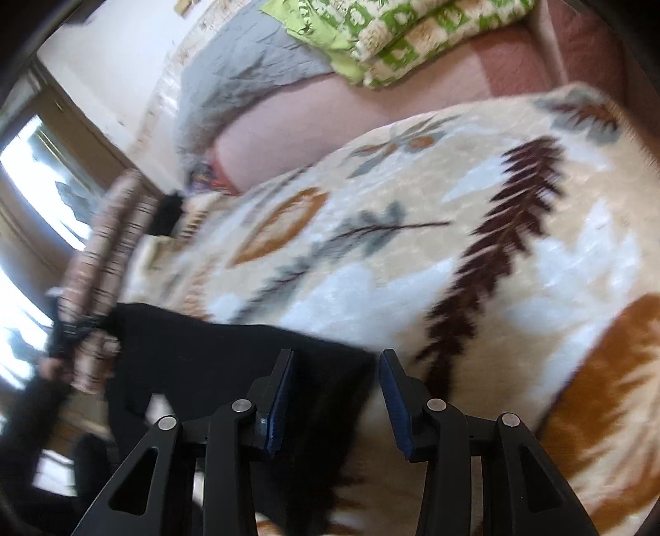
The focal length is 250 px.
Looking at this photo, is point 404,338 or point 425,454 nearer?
point 425,454

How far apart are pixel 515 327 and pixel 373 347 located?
0.077 meters

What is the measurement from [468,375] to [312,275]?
123 mm

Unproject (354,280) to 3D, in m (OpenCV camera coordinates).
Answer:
(0.015, -0.007, 0.162)

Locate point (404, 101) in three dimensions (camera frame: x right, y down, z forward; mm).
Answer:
(109, -282, 288)

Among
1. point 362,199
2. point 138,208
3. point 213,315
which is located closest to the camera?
point 362,199

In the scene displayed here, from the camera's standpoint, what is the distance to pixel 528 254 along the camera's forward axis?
0.111 meters

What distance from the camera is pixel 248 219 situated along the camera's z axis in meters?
0.400

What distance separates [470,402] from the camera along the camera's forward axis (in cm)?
9.6

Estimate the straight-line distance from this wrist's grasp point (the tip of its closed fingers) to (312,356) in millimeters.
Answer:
11

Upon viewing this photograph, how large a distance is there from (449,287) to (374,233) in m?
0.070

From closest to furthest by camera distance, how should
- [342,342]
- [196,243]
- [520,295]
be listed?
1. [520,295]
2. [342,342]
3. [196,243]

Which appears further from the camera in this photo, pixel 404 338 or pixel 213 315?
pixel 213 315

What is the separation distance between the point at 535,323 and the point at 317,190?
286 millimetres

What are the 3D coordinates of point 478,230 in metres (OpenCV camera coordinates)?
(0.094, -0.039, 0.139)

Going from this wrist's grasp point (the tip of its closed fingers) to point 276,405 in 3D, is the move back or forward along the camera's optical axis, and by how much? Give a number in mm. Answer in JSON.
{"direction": "back", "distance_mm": 50}

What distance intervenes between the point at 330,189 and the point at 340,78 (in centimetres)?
21.5

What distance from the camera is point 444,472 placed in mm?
48

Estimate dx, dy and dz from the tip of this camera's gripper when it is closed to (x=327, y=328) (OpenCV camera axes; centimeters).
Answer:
(-0.3, -1.5, 1.9)

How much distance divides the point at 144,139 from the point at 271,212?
1.316 meters

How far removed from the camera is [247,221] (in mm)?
394

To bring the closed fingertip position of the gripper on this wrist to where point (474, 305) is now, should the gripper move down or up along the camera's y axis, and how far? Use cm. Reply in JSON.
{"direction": "up", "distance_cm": 2.9}

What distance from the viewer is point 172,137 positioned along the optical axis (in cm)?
54.9

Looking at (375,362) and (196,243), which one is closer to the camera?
(375,362)

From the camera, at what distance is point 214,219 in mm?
560

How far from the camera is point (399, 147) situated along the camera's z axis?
0.256 meters

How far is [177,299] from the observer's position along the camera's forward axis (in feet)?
1.293
